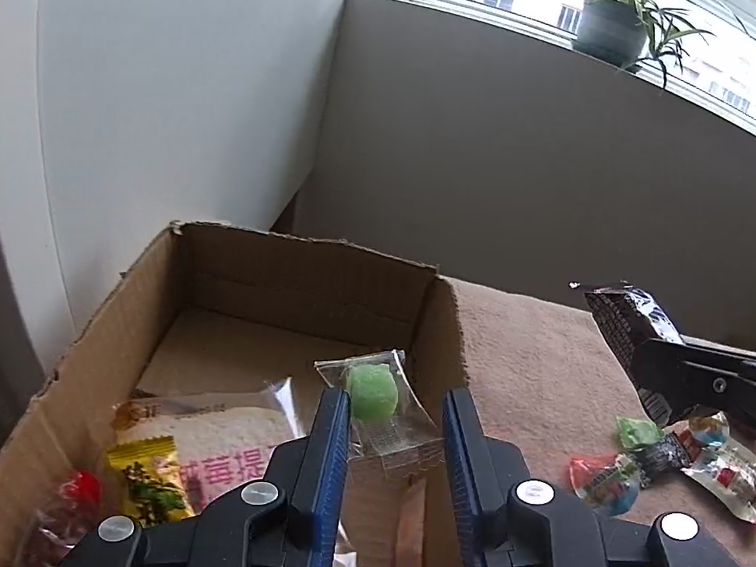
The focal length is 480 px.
If you crop this photo from the bottom edge upward, is the potted plant the last of the two to be cut away, compared with the yellow candy packet @ x=148, y=466?
a. yes
b. no
a.
Scanning the image left to right, which of the yellow candy packet @ x=148, y=466 or the potted plant would the arm reach last?
a. the potted plant
b. the yellow candy packet
a.
If you pan a magnifier upward starting at the photo's bottom edge, which of the green candy @ x=368, y=385 or the potted plant does it pass over first?
a. the potted plant
b. the green candy
b.
Which direction, right or left, would you tug the cardboard box @ x=217, y=307 to get it farther from the middle of the image?
a. left
b. right
a.
If this photo were flipped top-to-bottom, would the yellow candy packet @ x=148, y=466 be to the right or left of the green candy @ x=368, y=385?
a. left
b. right
a.
Cutting the print down the middle and keeping only the left piece, would you still have most of the cardboard box @ x=217, y=307?
a. no
b. yes
b.
